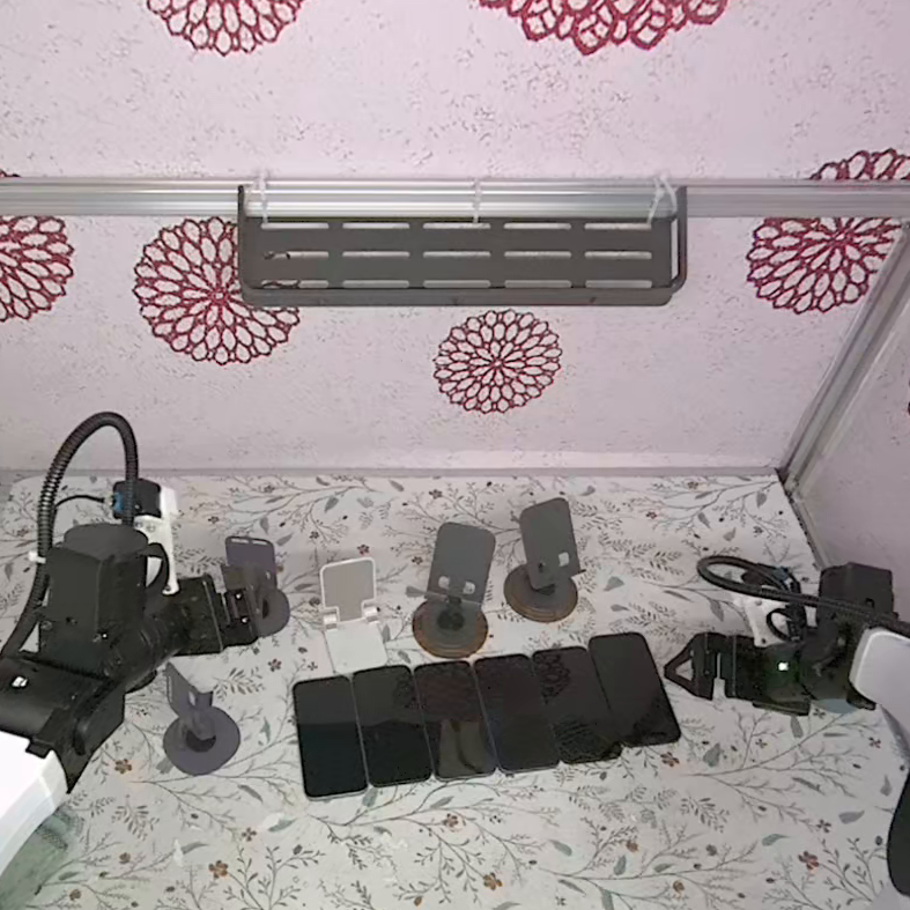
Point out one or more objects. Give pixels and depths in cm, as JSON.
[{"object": "back centre black smartphone", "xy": [338, 767], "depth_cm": 94.8}, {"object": "front black smartphone", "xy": [513, 695], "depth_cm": 100.9}, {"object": "black smartphone on wooden stand", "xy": [394, 733], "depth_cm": 99.0}, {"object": "wooden base phone stand", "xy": [451, 622], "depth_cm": 106.1}]
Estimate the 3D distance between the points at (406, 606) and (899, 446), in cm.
64.2
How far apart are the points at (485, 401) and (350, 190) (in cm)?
37.5
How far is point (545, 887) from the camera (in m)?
0.87
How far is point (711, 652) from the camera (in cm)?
87.5
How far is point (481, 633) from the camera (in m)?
1.06
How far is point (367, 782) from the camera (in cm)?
93.7
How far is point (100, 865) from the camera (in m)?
0.88
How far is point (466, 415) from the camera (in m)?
1.22
